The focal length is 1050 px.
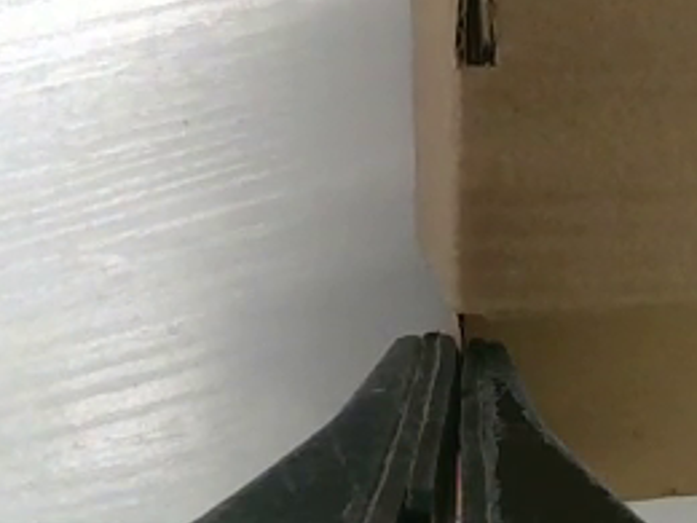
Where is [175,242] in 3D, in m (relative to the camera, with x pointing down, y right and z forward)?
(-0.003, -0.028, 0.178)

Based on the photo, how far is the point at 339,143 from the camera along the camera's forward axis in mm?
173

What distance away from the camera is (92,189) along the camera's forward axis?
0.576ft

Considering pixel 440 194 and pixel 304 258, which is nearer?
pixel 440 194

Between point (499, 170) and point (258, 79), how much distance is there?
56 millimetres

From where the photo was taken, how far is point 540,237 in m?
0.131

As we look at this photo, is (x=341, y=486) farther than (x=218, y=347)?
No

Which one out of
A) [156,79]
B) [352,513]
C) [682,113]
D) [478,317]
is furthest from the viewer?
[156,79]

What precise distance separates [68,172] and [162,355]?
34mm

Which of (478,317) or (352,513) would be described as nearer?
(352,513)

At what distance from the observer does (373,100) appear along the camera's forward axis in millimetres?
171

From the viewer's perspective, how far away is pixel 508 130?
12.8cm

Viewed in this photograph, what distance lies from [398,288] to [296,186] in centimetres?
2.4

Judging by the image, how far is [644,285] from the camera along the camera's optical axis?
0.131m

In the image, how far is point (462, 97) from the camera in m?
0.127

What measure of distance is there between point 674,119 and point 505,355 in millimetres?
36

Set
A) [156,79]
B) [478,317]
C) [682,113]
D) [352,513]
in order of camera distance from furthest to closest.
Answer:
[156,79] → [478,317] → [682,113] → [352,513]

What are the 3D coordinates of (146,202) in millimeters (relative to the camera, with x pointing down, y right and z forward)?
(-10, -33, 176)

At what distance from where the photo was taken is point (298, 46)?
169 millimetres

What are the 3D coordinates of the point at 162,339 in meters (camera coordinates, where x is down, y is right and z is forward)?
(0.013, -0.031, 0.182)

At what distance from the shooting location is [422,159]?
0.525 feet
